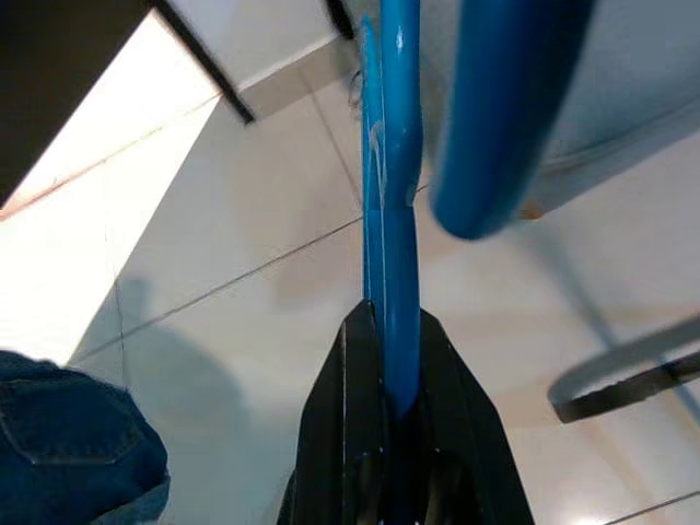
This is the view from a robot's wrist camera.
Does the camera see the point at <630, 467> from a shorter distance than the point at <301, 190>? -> Yes
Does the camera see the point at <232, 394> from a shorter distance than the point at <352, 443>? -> No
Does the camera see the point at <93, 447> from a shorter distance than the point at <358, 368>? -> No
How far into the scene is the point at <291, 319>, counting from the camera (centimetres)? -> 82.2
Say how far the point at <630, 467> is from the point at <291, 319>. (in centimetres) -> 55.7
